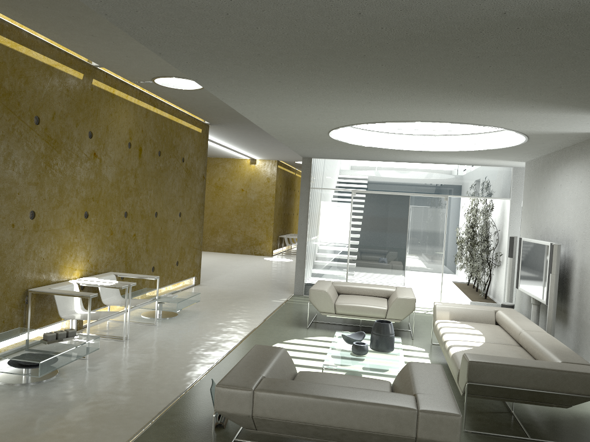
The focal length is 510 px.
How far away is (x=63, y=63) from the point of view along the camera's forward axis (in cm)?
574

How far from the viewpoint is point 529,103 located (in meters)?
4.31

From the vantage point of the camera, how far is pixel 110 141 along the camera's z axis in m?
6.84

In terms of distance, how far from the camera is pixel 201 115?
9.48 meters

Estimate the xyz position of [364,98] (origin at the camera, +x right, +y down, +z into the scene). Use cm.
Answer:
(61, -108, 452)

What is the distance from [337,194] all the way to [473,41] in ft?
23.0

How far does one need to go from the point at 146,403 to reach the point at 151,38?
2869 millimetres

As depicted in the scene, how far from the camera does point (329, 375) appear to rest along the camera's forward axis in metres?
3.92

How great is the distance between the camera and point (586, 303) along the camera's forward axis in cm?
564

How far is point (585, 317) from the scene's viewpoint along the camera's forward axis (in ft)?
18.6

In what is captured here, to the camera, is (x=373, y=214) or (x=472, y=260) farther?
(x=472, y=260)

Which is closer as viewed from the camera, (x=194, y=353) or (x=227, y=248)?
(x=194, y=353)

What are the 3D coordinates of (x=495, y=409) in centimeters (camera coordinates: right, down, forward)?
(180, 169, 459)

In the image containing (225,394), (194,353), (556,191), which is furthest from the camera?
(556,191)

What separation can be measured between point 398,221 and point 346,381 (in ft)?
20.3

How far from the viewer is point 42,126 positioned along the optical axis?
17.9 feet

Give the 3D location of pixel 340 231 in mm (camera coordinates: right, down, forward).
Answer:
(875, 206, 9881)

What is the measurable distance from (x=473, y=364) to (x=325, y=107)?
2.69 meters

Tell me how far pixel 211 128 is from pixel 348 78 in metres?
7.51

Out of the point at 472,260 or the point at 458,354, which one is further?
the point at 472,260

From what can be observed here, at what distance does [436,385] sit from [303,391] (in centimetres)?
92

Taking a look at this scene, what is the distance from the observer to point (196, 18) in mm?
2809

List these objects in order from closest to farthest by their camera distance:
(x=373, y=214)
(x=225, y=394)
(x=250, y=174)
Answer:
(x=225, y=394) < (x=373, y=214) < (x=250, y=174)
